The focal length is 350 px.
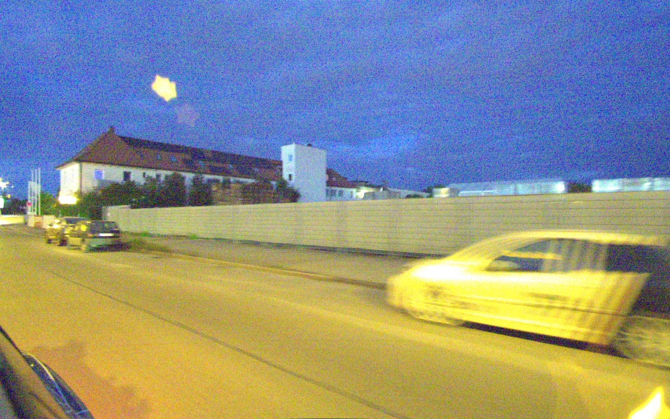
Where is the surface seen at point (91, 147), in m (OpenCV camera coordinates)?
(-30.81, -7.58, 44.95)

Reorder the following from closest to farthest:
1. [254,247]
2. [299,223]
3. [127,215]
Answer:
[299,223], [254,247], [127,215]

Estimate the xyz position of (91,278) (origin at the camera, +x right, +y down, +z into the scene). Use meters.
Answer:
(-6.22, 1.77, 9.11)

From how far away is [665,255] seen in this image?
3608mm

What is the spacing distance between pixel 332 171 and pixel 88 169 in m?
48.1

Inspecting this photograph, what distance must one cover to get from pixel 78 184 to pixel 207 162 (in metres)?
17.9

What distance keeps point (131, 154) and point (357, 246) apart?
137ft

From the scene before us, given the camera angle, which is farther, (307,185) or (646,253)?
(307,185)

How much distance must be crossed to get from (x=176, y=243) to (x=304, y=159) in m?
43.8

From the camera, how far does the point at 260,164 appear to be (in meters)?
62.4

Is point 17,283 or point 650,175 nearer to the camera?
point 17,283

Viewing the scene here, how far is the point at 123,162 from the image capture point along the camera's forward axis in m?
43.3

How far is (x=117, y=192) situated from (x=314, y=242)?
34489mm

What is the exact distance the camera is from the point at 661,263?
11.9ft

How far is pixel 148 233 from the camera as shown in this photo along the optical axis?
87.3ft

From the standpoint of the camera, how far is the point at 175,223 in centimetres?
2382

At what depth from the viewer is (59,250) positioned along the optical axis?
17603mm

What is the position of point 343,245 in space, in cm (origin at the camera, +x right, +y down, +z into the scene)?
(57, 147, 1428)

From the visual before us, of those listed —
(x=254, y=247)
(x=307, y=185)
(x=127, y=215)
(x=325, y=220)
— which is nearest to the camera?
(x=325, y=220)

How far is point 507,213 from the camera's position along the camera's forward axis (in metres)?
10.3

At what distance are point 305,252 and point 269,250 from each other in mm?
1988

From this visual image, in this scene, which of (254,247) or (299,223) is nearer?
(299,223)

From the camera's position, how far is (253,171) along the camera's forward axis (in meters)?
59.9
